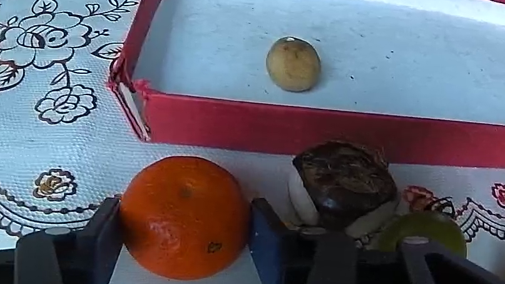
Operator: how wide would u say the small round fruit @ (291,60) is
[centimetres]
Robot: The small round fruit @ (291,60): about 2.8 centimetres.
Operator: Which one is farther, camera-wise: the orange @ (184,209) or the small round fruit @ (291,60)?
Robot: The small round fruit sits farther back.
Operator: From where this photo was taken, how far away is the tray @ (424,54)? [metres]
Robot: Around 0.288 metres.
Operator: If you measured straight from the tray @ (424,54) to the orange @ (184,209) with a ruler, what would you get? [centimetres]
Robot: ~23.1 centimetres
